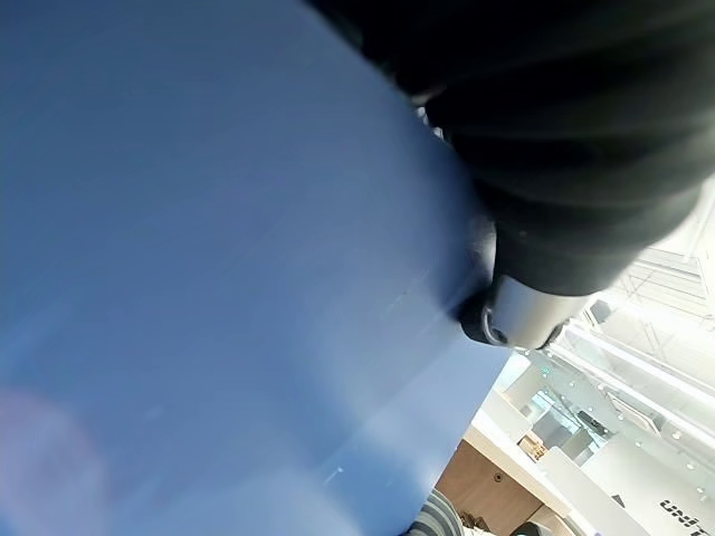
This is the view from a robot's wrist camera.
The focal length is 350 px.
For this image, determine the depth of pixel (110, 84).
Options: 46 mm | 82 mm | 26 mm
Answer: 46 mm
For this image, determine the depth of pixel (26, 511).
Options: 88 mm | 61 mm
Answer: 61 mm
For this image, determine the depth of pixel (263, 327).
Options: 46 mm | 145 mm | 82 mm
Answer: 82 mm
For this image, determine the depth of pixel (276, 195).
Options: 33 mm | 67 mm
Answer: 67 mm
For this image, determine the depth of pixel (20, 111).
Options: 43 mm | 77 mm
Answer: 43 mm
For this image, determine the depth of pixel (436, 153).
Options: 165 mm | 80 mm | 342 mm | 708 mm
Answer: 80 mm
